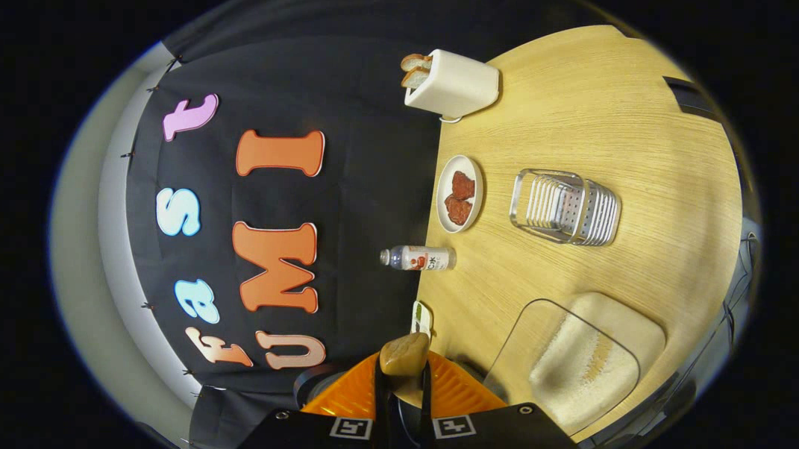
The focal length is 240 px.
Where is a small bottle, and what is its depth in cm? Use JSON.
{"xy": [406, 257], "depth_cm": 57.0}
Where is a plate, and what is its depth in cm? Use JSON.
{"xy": [462, 164], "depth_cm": 54.4}
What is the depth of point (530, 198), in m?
0.352
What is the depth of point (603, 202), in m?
0.161
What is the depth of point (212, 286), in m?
0.667
